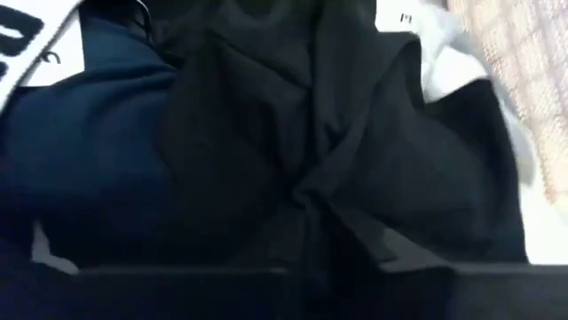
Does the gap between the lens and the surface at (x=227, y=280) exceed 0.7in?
Yes.
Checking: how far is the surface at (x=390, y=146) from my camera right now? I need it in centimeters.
11.6cm.
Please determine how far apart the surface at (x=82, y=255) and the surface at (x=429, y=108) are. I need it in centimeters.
14.7cm.
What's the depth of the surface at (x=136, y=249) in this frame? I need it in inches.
3.4in.
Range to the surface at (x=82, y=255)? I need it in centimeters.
8.5cm.
